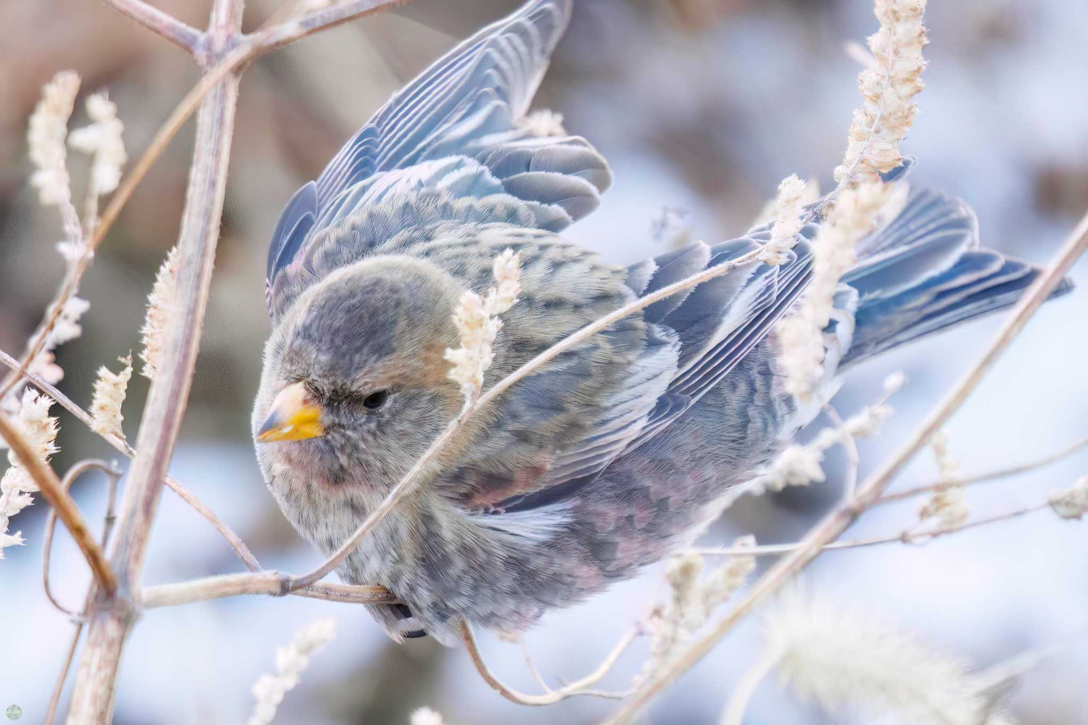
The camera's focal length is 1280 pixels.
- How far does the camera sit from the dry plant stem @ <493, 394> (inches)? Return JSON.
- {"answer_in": 8.0}
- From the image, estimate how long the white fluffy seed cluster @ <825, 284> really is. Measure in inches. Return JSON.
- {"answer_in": 1.3}
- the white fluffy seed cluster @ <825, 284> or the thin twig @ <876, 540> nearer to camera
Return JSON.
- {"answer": "white fluffy seed cluster"}
